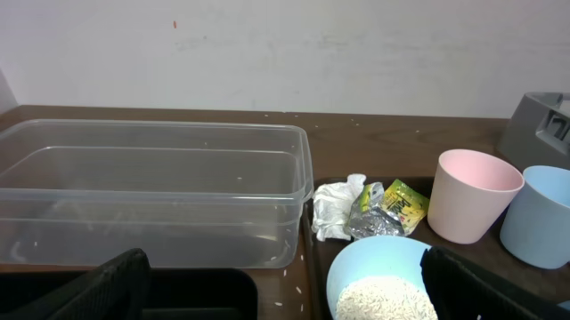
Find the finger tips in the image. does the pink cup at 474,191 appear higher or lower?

Higher

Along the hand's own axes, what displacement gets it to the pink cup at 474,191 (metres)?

Right 0.172m, then down 0.070m, then forward 0.154m

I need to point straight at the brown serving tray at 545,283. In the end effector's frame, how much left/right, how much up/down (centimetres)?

Right 24.9cm, then down 15.5cm

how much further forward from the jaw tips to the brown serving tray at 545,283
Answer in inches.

About 4.9in

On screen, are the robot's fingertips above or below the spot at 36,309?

Above

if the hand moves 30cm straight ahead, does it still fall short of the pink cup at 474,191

No

